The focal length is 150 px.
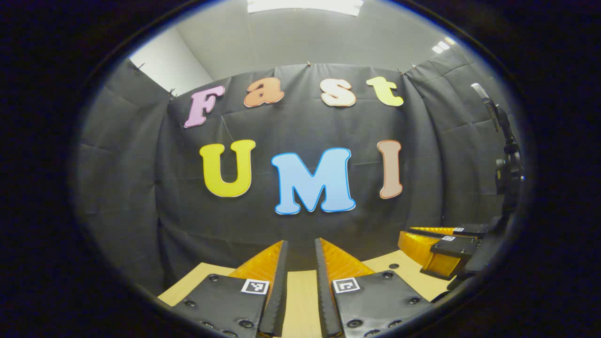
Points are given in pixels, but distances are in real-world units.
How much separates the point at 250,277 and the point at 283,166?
564 millimetres

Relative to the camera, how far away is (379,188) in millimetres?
615

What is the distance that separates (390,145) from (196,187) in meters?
0.983

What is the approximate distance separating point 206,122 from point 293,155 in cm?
52.8

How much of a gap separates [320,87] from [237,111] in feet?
1.450

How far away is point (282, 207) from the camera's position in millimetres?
602

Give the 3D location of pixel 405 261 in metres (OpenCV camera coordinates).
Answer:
(0.540, 0.517, 0.488)

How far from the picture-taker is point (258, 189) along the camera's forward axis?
2.119ft

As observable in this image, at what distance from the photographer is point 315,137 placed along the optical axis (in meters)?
0.638

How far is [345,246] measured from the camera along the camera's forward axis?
2.018ft

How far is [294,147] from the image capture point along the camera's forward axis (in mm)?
631

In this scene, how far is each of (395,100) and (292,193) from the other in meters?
0.786

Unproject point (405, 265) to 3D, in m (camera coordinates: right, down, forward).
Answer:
(0.508, 0.514, 0.447)

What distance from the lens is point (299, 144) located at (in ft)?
2.078

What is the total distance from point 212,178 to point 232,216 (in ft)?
0.728

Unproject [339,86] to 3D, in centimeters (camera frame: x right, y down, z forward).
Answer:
(20.8, -52.0, 66.0)

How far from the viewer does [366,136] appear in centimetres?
63.2

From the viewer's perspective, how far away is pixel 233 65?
0.983m
